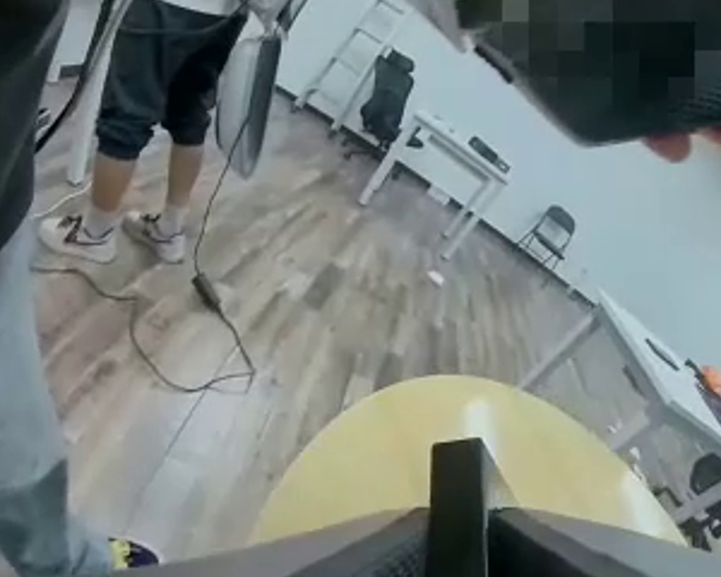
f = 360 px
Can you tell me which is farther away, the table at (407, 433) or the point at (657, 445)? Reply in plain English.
The point at (657, 445) is farther.
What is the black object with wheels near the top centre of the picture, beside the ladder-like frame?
An office chair
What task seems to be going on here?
No clear task is visible; people are just standing in a room near some equipment.
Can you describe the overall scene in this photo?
This is a tilted view of a bright indoor room with pale walls and wood-look flooring. There are simple pieces of furniture around the room, and people are partly visible on the left. Black parts and a rounded yellow surface fill the lower foreground.
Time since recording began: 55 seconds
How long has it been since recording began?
55 seconds
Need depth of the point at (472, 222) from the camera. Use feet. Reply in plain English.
Close to 8.7 ft.
